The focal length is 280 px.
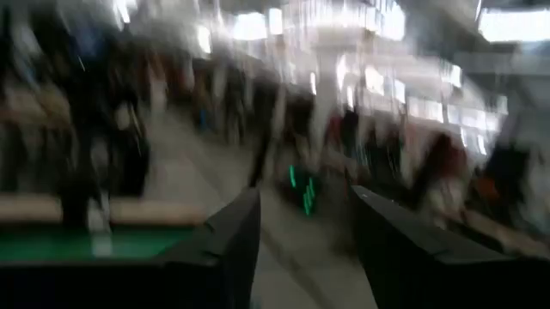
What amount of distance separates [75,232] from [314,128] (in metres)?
3.650

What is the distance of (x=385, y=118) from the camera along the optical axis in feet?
12.675

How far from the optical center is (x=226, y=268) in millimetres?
61

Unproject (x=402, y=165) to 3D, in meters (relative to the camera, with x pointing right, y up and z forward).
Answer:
(1.771, -0.194, 3.829)

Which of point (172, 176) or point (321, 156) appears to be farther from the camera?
point (321, 156)

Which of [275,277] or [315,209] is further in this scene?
[315,209]

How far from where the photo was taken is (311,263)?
250.4cm

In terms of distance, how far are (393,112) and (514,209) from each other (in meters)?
1.711

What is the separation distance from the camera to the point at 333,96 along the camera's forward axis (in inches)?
159.48

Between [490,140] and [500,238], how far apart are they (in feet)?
4.566

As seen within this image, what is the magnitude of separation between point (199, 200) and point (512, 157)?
12.330 feet

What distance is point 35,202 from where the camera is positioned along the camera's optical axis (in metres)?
0.739

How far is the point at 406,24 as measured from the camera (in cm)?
363.3

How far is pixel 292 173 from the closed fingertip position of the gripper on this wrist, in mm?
3856

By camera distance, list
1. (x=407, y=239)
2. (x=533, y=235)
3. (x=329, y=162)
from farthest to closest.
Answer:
(x=329, y=162), (x=533, y=235), (x=407, y=239)

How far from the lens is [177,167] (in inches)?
143.72

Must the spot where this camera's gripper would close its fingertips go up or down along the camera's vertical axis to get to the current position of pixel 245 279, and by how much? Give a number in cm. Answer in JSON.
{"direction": "down", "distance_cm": 1.9}

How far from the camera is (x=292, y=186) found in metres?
3.941

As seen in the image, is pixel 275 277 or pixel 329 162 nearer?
pixel 275 277

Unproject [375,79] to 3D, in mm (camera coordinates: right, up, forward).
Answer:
(1402, 994, 3857)

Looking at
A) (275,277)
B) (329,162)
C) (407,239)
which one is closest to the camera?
(407,239)

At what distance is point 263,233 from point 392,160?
217.8 centimetres

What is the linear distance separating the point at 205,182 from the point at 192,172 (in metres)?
0.296

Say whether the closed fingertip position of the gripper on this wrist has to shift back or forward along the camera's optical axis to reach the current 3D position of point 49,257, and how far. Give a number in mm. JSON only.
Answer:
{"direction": "forward", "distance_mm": 489}

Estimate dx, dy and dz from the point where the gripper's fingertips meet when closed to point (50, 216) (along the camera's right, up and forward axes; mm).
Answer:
(-574, -147, 589)

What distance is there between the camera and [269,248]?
2.539 meters

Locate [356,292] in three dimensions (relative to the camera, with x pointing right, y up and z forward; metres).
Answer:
(0.682, -1.169, 2.298)
